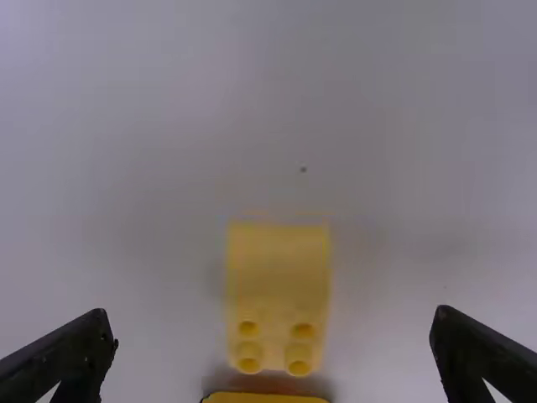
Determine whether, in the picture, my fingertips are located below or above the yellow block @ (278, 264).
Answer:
below
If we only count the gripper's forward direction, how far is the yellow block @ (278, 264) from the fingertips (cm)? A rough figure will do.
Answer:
1
